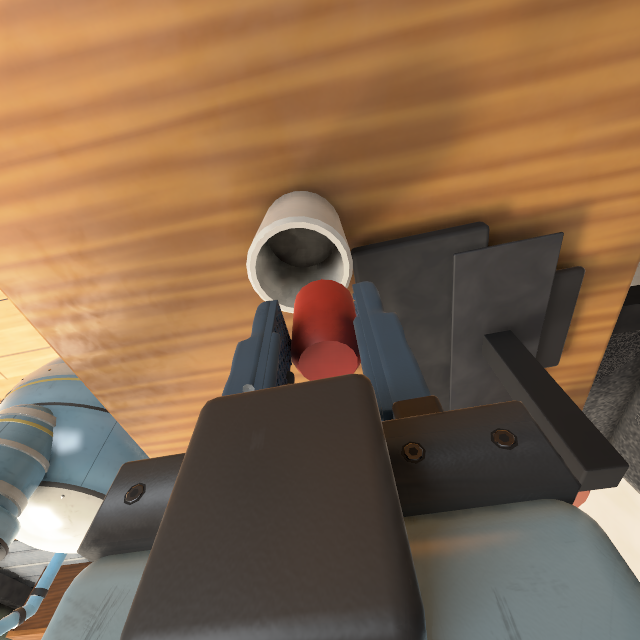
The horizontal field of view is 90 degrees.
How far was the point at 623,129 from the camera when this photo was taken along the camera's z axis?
26.8cm

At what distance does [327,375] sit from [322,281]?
2.19 inches

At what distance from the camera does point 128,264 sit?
12.79 inches

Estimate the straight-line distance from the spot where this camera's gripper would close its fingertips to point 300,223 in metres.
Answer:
0.09

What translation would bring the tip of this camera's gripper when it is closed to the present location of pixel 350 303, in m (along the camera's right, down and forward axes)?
(0.016, -0.007, 0.016)

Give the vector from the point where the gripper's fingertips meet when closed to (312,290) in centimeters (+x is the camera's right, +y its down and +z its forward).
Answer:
(-0.4, -1.4, 1.7)

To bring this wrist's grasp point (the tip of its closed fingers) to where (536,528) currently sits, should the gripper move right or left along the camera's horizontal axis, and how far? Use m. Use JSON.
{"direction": "right", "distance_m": 0.033}

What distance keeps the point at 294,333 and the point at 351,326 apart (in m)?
0.03

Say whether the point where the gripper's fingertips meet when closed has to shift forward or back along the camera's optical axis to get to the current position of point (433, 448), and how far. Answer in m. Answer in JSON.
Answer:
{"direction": "back", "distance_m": 0.094}

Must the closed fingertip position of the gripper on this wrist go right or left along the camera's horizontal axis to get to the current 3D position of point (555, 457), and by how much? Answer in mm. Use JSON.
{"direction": "right", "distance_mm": 43}

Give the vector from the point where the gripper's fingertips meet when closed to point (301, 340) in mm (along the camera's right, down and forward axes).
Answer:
(-9, 12, -11)

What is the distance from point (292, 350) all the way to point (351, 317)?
0.111ft

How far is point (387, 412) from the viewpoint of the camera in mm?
87

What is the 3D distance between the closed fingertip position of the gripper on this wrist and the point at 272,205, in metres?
0.17

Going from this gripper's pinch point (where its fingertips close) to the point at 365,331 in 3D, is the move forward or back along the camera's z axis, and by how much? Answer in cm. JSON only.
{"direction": "back", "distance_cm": 4.1}

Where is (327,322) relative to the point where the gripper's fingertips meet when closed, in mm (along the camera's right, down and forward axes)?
(3, 3, -11)

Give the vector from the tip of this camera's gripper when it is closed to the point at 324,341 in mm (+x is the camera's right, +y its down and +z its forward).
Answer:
(2, 12, -16)

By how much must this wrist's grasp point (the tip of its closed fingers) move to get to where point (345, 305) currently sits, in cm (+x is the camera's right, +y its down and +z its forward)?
(1.3, -0.5, 0.7)

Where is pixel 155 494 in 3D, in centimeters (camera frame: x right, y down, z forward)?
(-3.6, 3.8, 6.9)

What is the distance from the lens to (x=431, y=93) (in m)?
0.25
